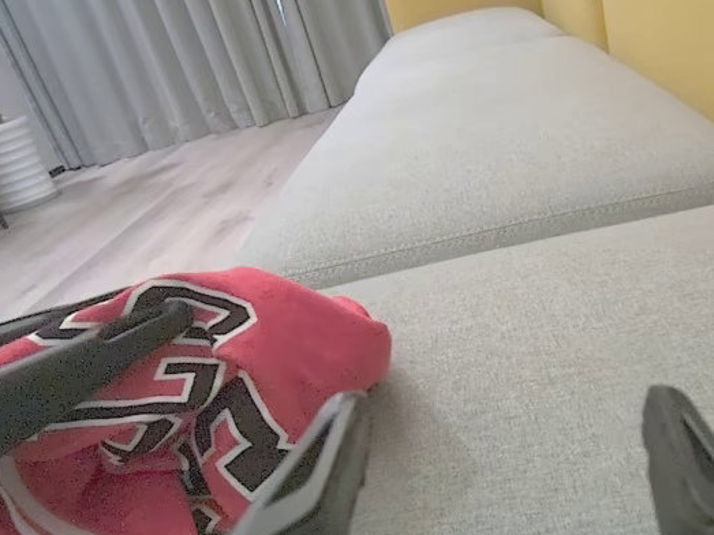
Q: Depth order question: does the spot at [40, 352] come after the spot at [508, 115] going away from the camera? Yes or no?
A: No.
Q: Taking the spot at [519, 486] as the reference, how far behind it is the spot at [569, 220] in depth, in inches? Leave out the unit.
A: 14.3
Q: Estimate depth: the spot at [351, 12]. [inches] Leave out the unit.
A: 142.6
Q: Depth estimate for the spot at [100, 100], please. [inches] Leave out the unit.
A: 156.7
